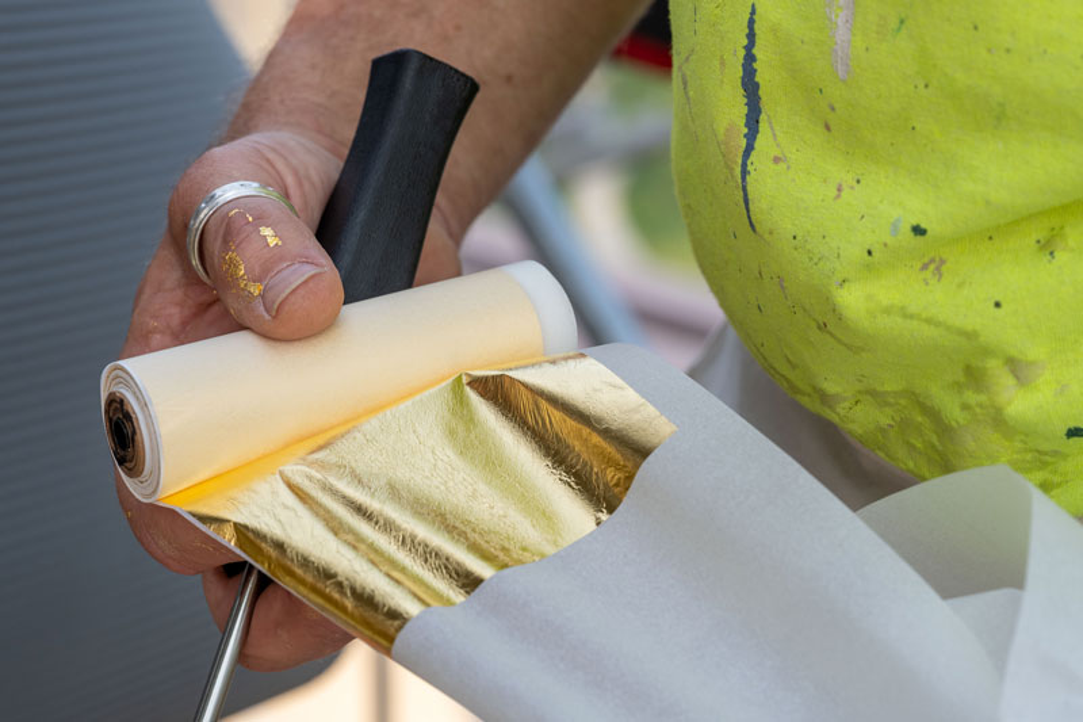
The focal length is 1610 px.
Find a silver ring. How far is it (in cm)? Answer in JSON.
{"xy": [218, 203], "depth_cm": 32.0}
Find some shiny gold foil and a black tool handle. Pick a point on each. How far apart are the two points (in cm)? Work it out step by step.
Shiny gold foil: pixel (436, 492), depth ≈ 28.3 cm
Black tool handle: pixel (394, 172), depth ≈ 33.5 cm
Offset in the image plane ≈ 6.3 cm
Depth offset = 33.5 − 28.3 = 5.2 cm
Straight-line distance = √(offset in the image plane² + depth offset²) = √(6.3² + 5.2²) = 8.2 cm
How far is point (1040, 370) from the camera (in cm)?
28.4
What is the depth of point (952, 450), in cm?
30.3
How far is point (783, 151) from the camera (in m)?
0.300
